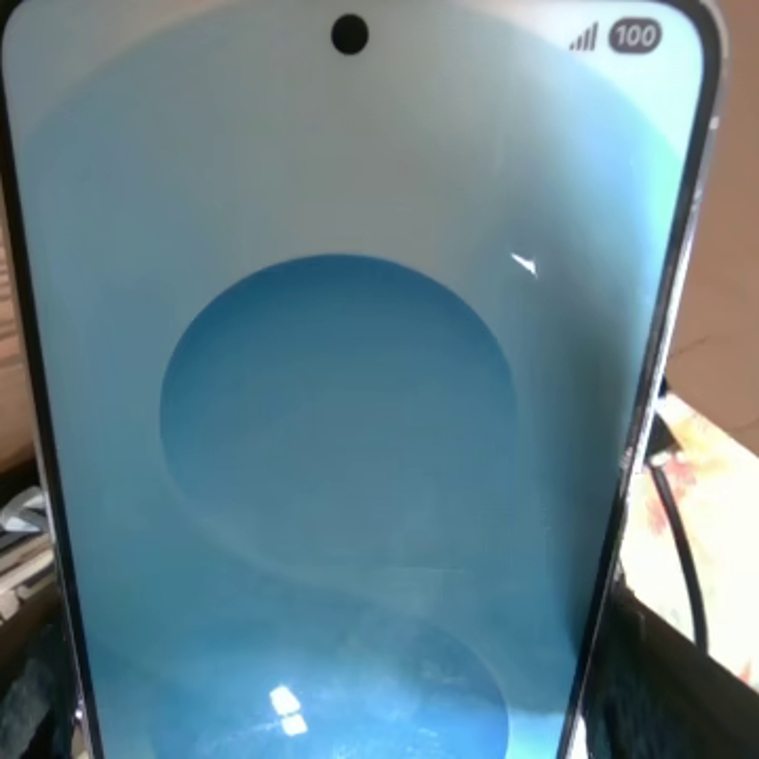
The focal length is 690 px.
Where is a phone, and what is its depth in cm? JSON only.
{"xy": [351, 199], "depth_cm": 7.2}
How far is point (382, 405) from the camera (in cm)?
8.0
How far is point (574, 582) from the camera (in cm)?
8.8
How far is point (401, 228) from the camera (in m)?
0.073
